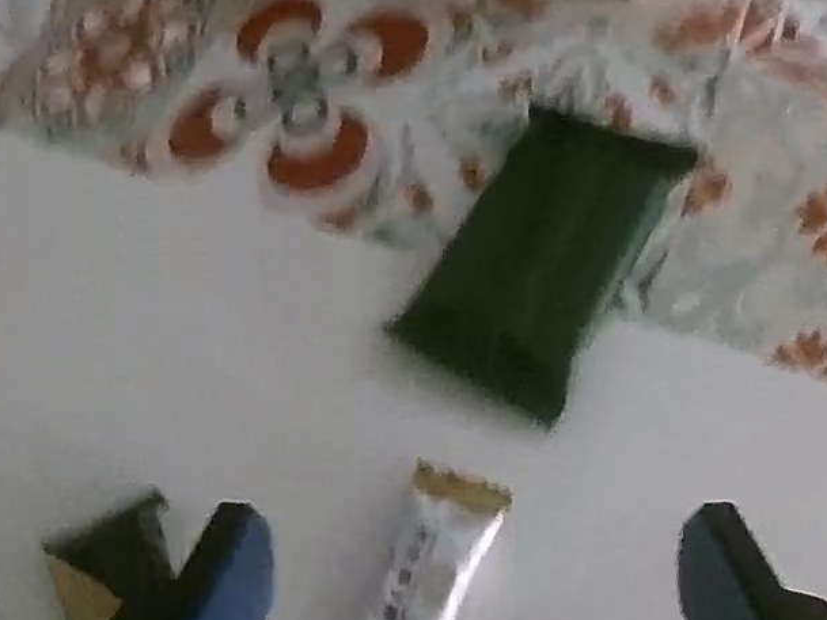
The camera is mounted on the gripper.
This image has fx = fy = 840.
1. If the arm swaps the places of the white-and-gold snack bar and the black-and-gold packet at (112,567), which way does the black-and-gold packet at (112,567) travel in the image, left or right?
Right
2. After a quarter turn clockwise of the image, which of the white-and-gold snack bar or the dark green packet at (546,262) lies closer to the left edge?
The white-and-gold snack bar
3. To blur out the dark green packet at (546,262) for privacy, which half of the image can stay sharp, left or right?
Left
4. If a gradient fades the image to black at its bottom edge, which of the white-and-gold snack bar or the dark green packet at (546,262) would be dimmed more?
The white-and-gold snack bar
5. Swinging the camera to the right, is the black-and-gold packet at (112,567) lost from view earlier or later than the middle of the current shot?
Earlier
